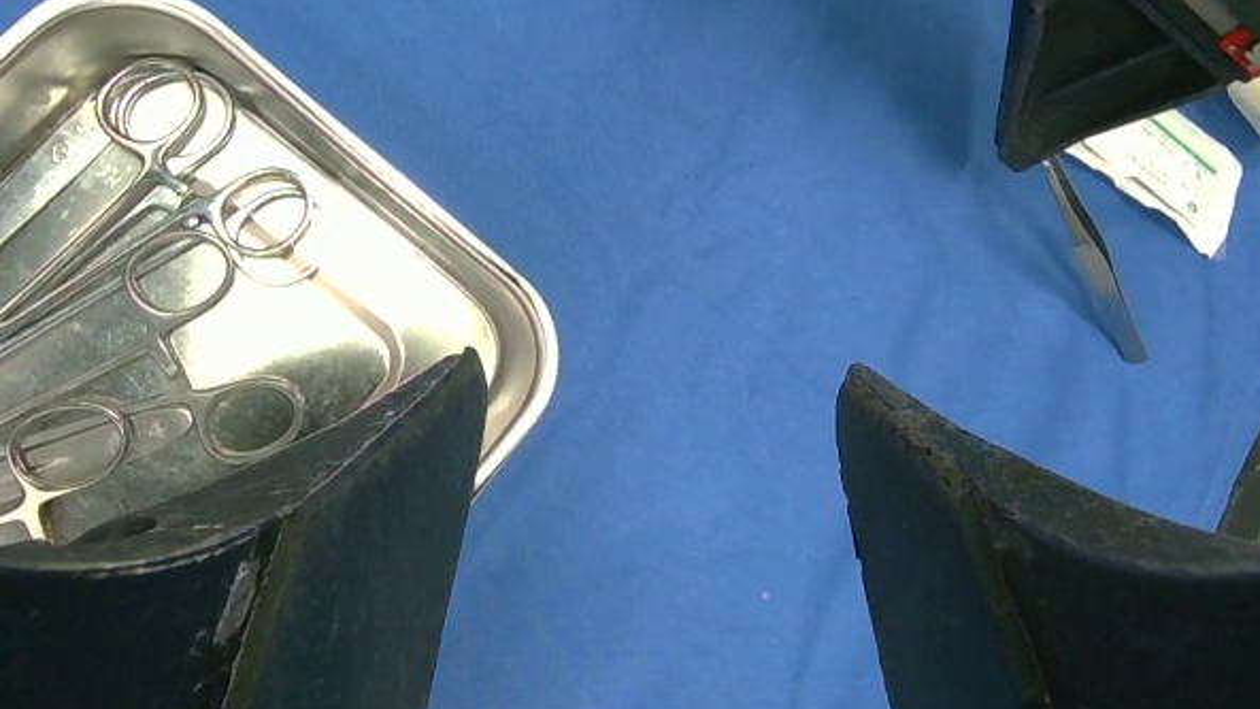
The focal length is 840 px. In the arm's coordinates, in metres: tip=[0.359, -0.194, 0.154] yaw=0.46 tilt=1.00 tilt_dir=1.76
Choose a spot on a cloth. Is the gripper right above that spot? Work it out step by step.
Cloth: pixel (669, 18)
Going straight down, the gripper lands at: (531, 368)
Offset right in the picture ~ 0.057 m
Offset up in the picture ~ 0.124 m
Picture right, in the arm's axes = (cos(yaw), sin(yaw)) = (cos(0.46), sin(0.46)) = (0.896, 0.444)
Picture up, in the arm's axes = (-sin(yaw), cos(yaw)) = (-0.444, 0.896)
Move = offset right * picture right + offset up * picture up = 0.057 * (0.896, 0.444) + 0.124 * (-0.444, 0.896) = (-0.004, 0.136) m
New position = tip + move = (0.359, -0.194) + (-0.004, 0.136) = (0.355, -0.058) m
Length of the move = sqrt((-0.004)**2 + 0.136**2) = 0.136 m
Lined up (within 0.02 m)? 0.136 >= 0.02, so no
